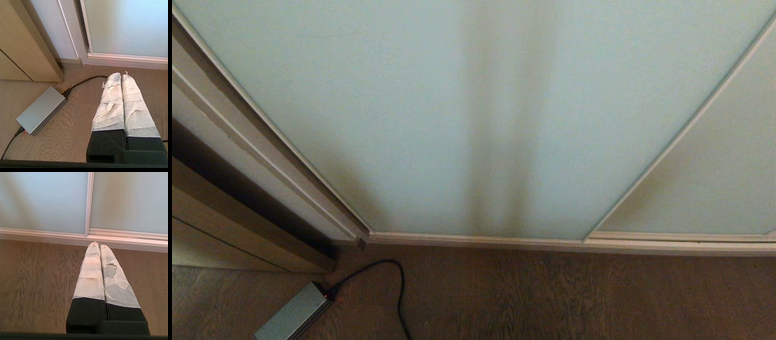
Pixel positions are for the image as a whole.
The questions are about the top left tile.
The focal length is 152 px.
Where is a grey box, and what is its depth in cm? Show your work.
Position in the image: (40, 110)
Endpoints: (24, 128), (59, 93)
Apparent size = √((59 − 24)² + (128 − 93)²) = 49 px
Physical size ≈ 21.7 cm
Distance from the camera = focal length × physical size ÷ apparent size = 152 × 21.7 ÷ 49 = 67.3 cm
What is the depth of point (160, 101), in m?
0.749
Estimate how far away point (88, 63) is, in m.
0.836
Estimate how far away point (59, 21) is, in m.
0.553
